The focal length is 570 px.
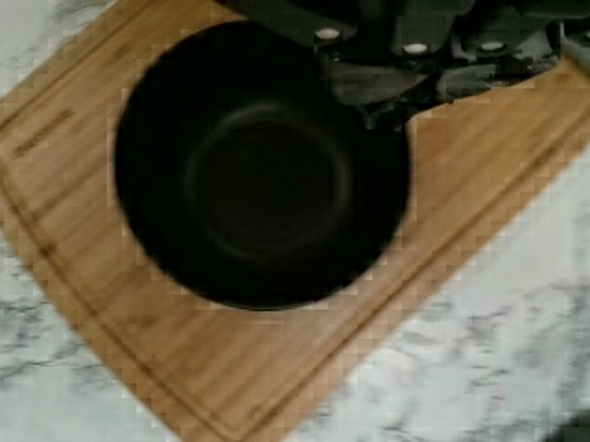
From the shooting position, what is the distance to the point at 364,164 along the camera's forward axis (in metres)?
0.368

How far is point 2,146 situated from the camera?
391mm

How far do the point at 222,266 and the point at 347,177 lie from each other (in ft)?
0.331

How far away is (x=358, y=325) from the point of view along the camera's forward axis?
1.192ft

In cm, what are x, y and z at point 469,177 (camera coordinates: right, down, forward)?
(11.6, -2.9, 38.1)

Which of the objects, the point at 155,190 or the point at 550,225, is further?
the point at 550,225

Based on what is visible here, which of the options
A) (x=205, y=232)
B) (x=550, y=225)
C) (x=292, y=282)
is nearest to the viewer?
(x=292, y=282)

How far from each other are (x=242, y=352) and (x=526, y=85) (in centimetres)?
26.2

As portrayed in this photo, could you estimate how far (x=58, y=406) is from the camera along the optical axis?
1.243 feet

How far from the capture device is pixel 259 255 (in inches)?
14.51

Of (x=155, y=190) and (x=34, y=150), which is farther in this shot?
(x=34, y=150)

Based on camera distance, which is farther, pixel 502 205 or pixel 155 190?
pixel 502 205

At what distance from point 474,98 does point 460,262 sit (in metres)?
0.113

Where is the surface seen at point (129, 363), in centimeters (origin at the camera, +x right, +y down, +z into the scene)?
(-10.6, 9.1, 36.4)

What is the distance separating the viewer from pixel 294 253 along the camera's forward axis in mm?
369

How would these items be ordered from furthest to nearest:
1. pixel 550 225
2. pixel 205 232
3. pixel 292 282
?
pixel 550 225 → pixel 205 232 → pixel 292 282

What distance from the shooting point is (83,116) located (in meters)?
0.392

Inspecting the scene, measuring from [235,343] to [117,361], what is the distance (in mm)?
77

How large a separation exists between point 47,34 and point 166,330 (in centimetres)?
23.8

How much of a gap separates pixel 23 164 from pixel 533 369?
1.206 ft

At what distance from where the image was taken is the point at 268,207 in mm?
376

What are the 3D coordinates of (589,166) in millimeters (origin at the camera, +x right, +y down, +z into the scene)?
(201, -37, 394)

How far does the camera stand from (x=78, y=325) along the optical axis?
36.9cm
